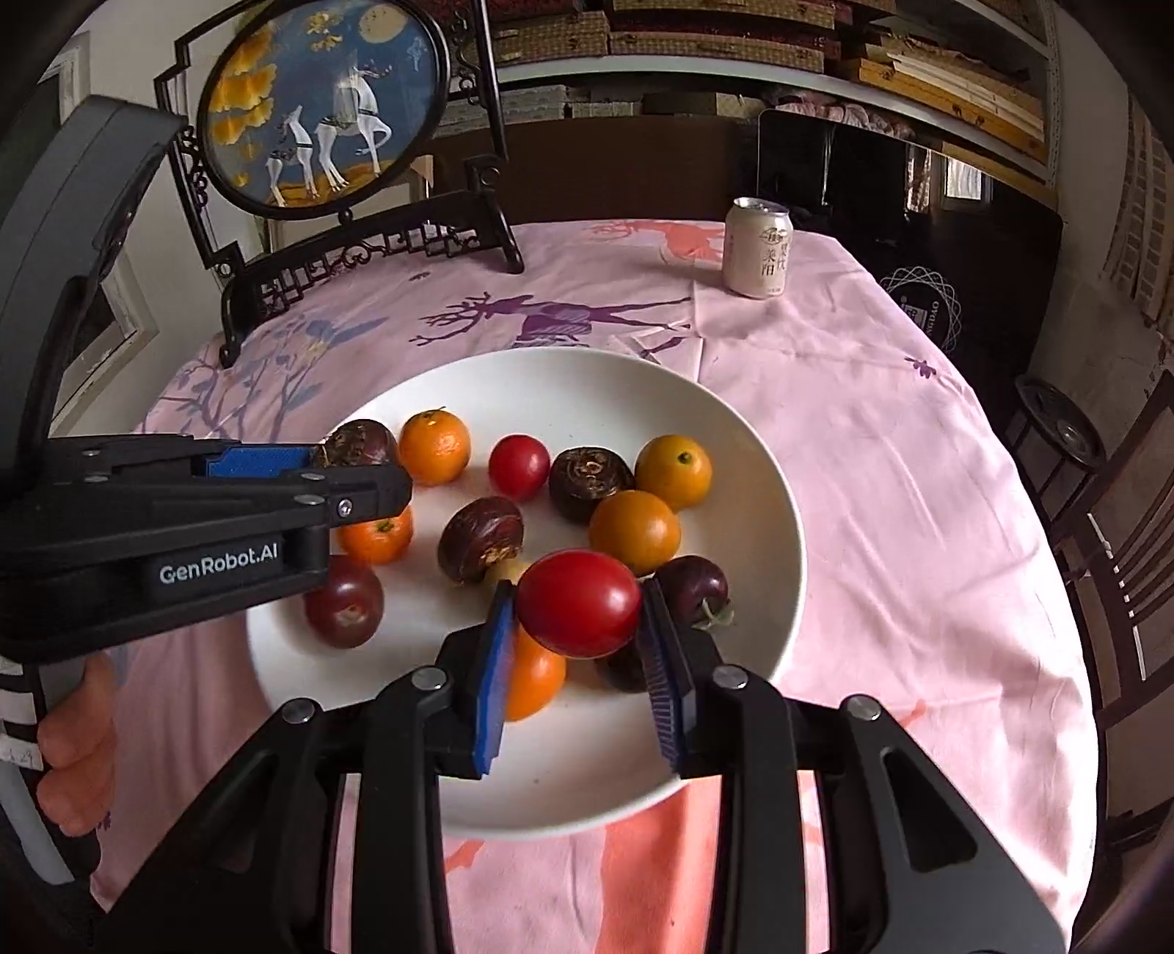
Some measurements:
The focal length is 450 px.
- gripper aperture needed for the red tomato?
- 32 mm.
- How much distance separates the camera from the red tomato?
- 107 mm.
